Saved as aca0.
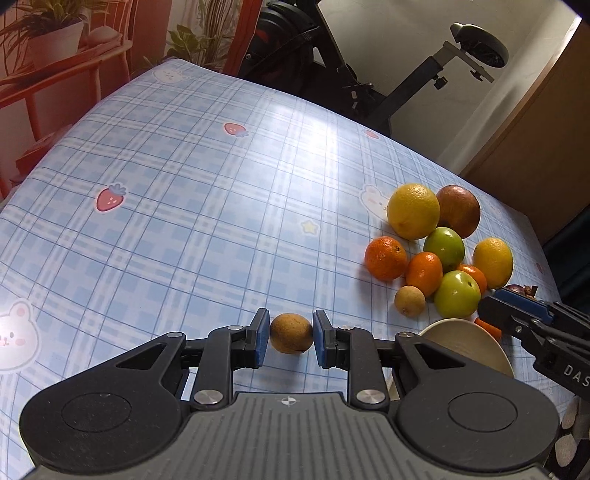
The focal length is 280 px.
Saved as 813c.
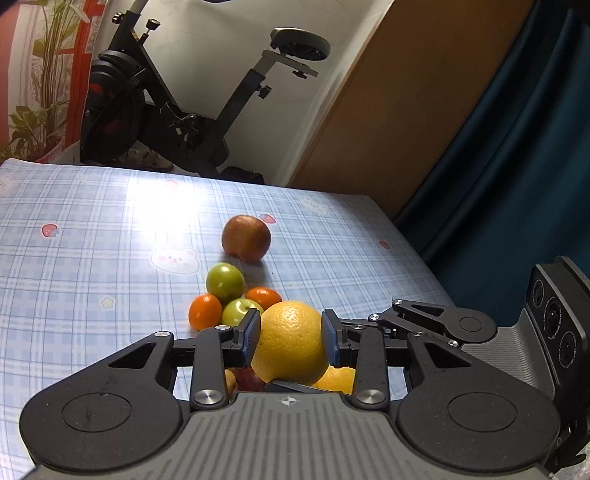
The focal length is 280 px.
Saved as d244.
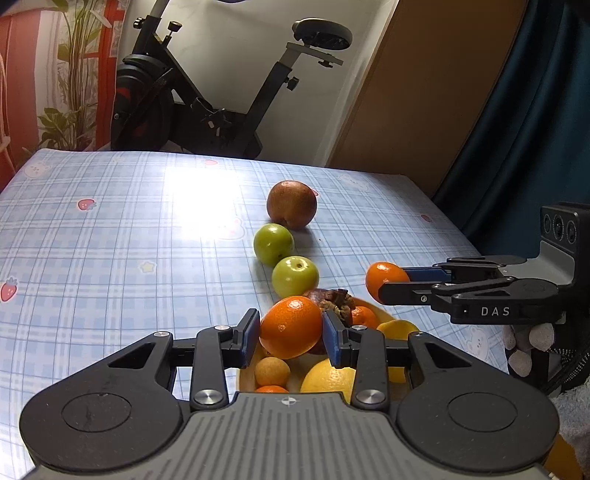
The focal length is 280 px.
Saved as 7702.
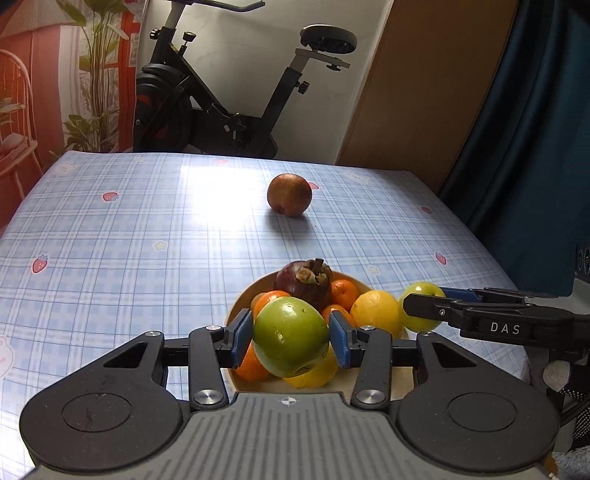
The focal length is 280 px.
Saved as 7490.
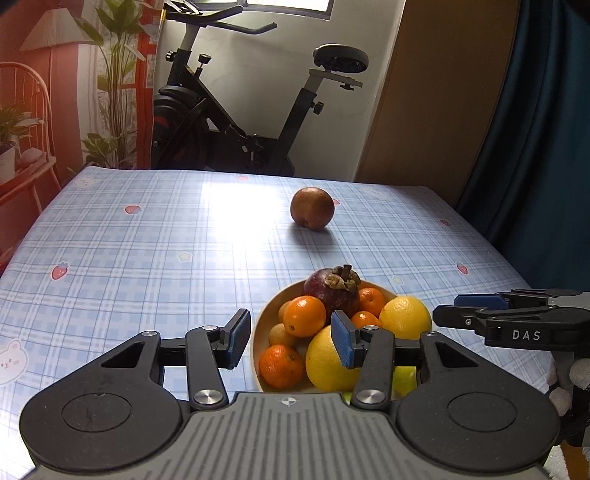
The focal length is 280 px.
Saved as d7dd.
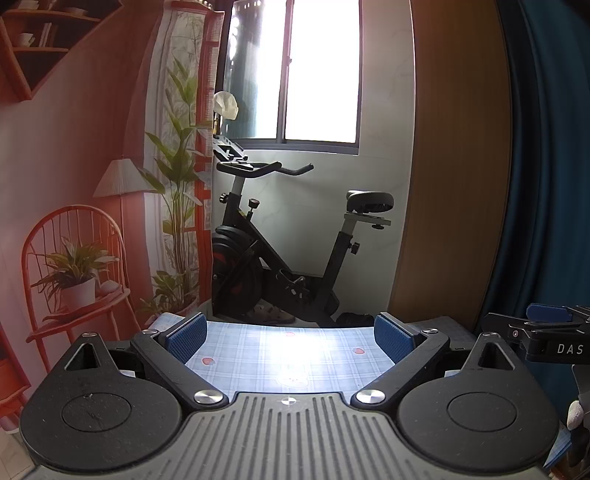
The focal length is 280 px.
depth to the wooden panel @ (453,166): 693 mm
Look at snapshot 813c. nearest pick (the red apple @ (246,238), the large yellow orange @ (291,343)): The large yellow orange
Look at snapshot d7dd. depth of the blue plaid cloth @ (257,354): 595 mm
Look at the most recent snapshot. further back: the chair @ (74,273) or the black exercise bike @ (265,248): The black exercise bike
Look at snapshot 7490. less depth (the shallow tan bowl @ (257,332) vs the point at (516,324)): The point at (516,324)
